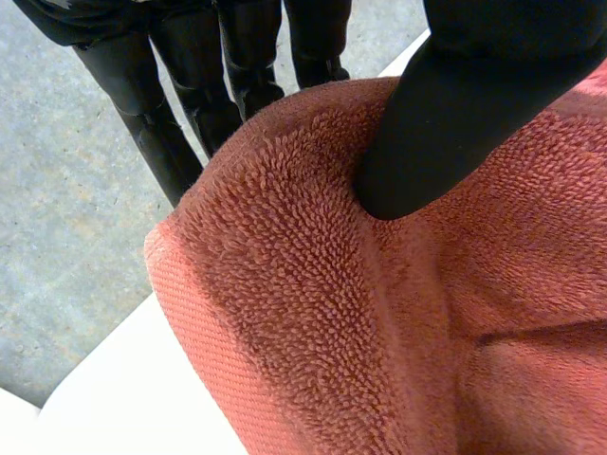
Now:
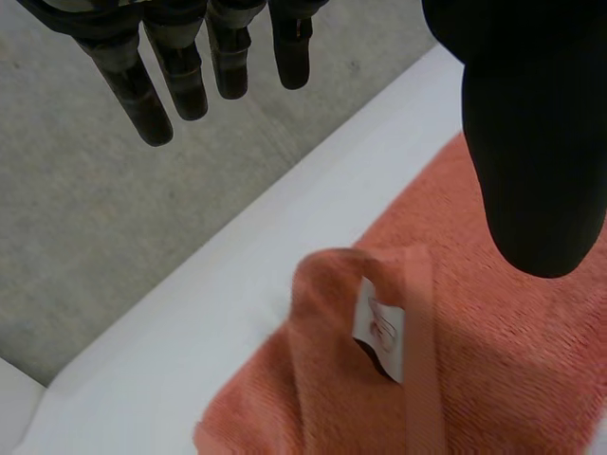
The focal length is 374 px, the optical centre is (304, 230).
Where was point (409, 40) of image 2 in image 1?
[388, 38]
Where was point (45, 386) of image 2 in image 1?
[39, 406]
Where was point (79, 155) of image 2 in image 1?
[60, 171]
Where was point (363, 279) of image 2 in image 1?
moved
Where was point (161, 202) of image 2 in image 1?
[148, 213]
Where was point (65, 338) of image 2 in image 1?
[57, 357]
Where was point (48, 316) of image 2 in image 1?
[38, 335]
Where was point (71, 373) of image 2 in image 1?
[67, 392]
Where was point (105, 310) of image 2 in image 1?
[97, 325]
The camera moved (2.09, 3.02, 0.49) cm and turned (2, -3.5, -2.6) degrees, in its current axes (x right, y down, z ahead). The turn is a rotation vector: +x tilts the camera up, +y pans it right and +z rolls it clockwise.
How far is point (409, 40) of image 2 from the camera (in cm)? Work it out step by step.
Same point in image 1: (388, 38)
Lens distortion: small
Without the rotation = (388, 38) rotated by (-2, 3.5, 2.6) degrees = (419, 56)
Parallax in y = 56 - 40 = 16 px
Pixels from centre = 56 - 230 = -174 px
Depth = (focal length · move down - pixels from centre · move ahead) / parallax = (374 · 3.02 - (-174) · 0.49) / 16 = (1129.48 - (-85.26)) / 16 = 1214.74 / 16 = 75.9 cm
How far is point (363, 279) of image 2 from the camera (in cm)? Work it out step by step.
Same point in image 1: it moved, so can't triangulate
Estimated depth ≈ 27.4 cm
